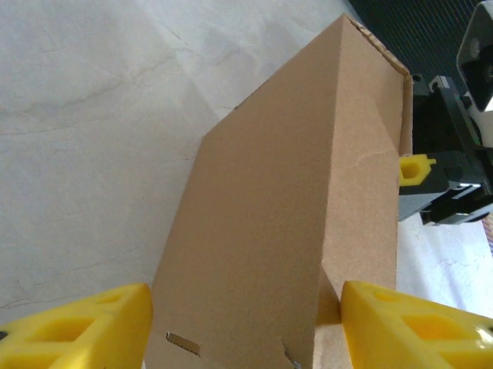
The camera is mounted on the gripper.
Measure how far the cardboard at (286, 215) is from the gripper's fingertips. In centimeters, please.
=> 3.7 centimeters in a straight line.
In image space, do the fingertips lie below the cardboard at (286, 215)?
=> Yes.
